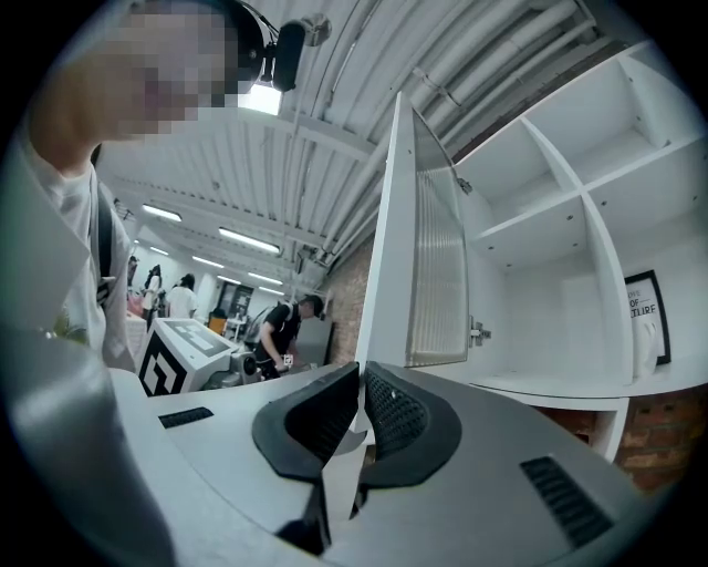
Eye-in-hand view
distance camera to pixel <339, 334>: 2.04 meters
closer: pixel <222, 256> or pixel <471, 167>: Pixel <471, 167>
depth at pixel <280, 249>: 2.99 meters
